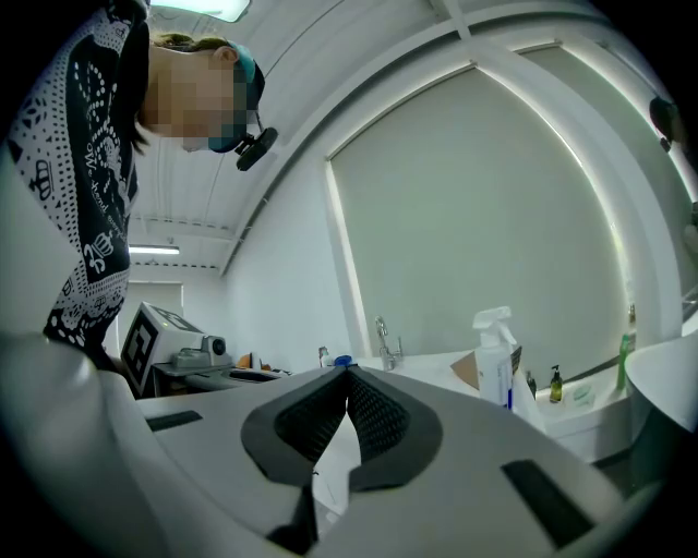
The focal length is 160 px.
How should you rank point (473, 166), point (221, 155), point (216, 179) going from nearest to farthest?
1. point (473, 166)
2. point (221, 155)
3. point (216, 179)

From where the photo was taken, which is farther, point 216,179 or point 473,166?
point 216,179

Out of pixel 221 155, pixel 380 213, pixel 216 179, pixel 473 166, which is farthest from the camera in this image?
pixel 216 179

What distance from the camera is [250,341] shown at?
6.961 feet

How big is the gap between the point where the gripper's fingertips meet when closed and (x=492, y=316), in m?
0.24

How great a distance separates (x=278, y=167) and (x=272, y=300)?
1.49 meters

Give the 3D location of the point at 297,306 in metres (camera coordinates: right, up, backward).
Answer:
(-0.428, -0.182, -1.309)

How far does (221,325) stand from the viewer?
3.27m

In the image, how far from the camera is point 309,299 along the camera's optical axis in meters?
1.21

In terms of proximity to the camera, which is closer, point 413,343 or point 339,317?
point 413,343

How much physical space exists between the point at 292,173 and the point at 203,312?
370.0cm

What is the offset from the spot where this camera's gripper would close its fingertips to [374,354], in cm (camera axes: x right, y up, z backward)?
(17.5, -41.0, -92.2)

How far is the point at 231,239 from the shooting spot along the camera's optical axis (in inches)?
101.10

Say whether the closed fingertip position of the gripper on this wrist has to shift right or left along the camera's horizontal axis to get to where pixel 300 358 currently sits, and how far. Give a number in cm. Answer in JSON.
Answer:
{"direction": "left", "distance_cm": 39.5}

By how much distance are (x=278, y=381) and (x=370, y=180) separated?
1336 mm

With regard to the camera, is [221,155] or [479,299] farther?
[221,155]

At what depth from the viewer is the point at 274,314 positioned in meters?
1.59

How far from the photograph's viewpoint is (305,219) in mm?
1296

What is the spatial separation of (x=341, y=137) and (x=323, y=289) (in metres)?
1.44

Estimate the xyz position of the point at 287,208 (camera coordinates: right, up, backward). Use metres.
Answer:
(-0.634, 0.782, -1.536)

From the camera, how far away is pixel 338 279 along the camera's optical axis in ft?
3.38

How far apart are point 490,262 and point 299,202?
1514 mm

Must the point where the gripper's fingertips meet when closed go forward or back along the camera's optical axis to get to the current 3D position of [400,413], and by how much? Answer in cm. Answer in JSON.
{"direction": "back", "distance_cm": 5.0}

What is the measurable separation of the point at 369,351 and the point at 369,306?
0.30 meters

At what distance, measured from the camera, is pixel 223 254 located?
318.8 cm

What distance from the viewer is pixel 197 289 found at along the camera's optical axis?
3138mm

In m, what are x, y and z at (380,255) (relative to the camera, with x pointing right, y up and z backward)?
(0.199, 0.188, -1.036)
